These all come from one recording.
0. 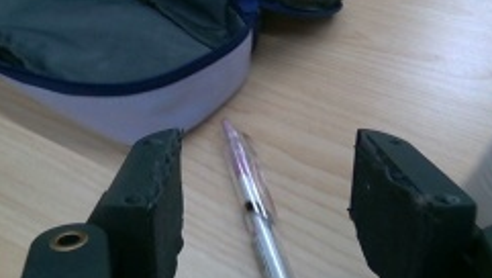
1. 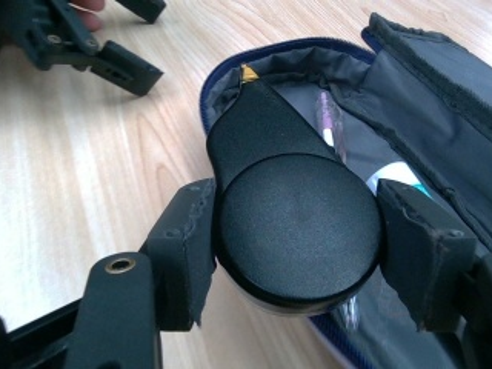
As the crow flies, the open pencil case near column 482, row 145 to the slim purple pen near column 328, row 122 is 8.2 cm.
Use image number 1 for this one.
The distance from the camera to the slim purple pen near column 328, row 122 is 20.1 cm.
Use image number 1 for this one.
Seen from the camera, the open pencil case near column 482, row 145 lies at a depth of 15.9 cm.
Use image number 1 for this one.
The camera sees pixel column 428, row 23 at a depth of 28.8 cm.
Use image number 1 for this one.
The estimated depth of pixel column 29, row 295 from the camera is 16.4 cm.
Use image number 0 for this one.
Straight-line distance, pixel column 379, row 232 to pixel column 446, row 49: 23.3 cm.
